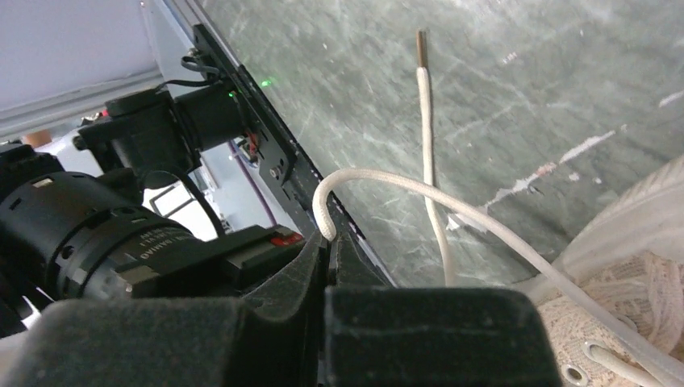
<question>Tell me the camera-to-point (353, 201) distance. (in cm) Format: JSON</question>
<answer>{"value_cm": 31.1}</answer>
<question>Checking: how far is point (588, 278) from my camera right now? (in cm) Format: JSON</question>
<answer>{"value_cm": 11.6}</answer>
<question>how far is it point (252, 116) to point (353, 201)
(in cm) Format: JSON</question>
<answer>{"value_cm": 15.4}</answer>
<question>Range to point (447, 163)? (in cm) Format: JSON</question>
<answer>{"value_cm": 20.6}</answer>
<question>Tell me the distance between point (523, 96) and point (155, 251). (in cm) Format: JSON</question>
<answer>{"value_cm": 16.9}</answer>
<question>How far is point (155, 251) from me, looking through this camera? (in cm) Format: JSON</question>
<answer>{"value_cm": 14.1}</answer>
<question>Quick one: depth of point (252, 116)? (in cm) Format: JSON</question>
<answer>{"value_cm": 37.5}</answer>
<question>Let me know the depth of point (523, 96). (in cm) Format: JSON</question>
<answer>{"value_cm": 15.3}</answer>
